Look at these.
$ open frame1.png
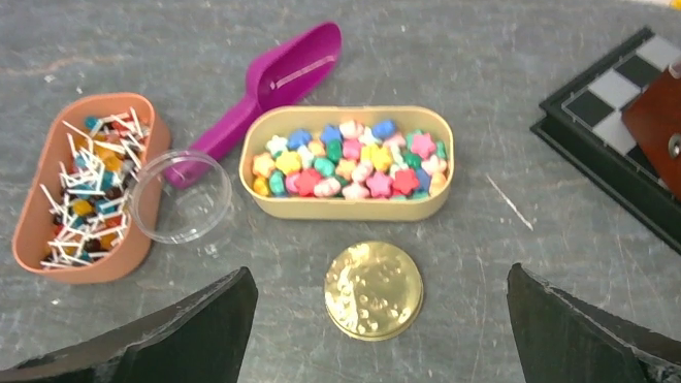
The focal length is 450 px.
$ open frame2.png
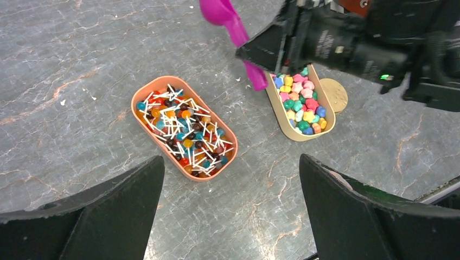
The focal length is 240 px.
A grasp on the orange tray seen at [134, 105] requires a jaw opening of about 105 millimetres.
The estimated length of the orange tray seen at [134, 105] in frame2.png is 193 millimetres.
